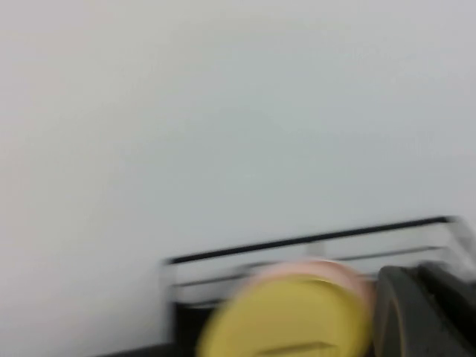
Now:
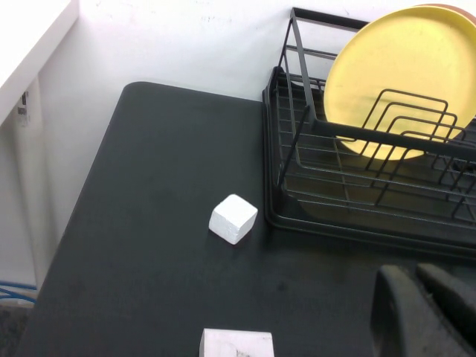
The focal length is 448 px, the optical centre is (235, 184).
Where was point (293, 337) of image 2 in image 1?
out of view
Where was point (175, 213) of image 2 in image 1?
out of view
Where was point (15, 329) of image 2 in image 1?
out of view
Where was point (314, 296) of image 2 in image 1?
out of view
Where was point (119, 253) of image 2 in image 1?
out of view
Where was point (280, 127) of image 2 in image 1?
out of view
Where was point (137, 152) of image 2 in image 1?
out of view
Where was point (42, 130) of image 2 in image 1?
out of view
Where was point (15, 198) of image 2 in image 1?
out of view
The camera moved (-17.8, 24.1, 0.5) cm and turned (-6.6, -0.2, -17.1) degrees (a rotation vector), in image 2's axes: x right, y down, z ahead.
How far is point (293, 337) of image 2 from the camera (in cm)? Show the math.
Same point in image 1: out of view, so can't triangulate
Estimated depth ≈ 39.3 cm
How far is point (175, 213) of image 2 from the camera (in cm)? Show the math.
Same point in image 1: out of view, so can't triangulate
Estimated depth ≈ 47.9 cm
